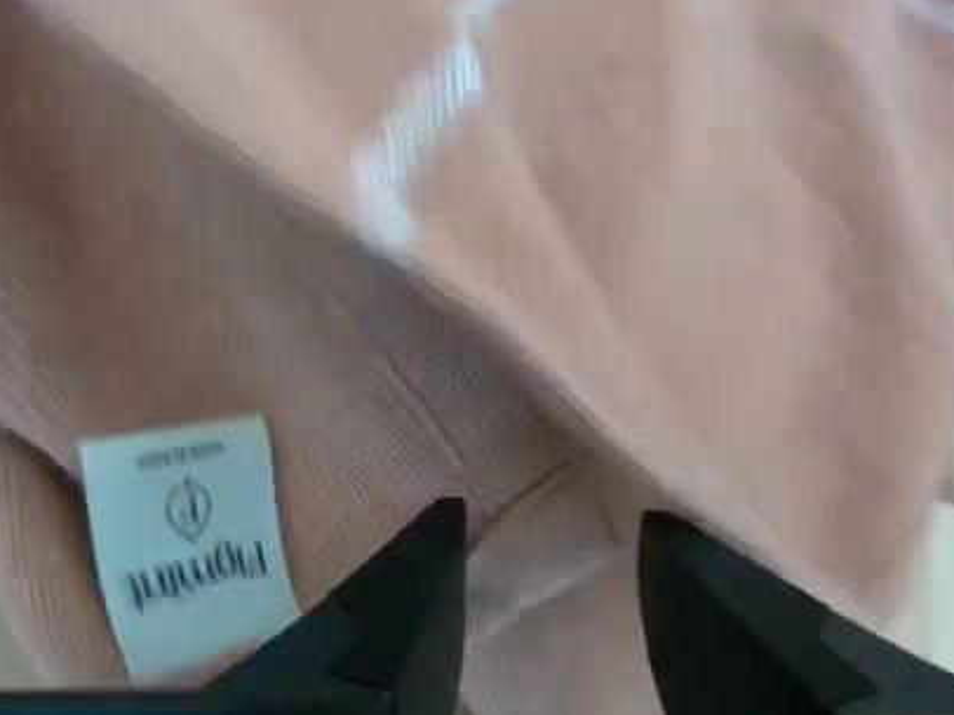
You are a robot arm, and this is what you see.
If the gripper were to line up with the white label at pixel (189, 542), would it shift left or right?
Left.
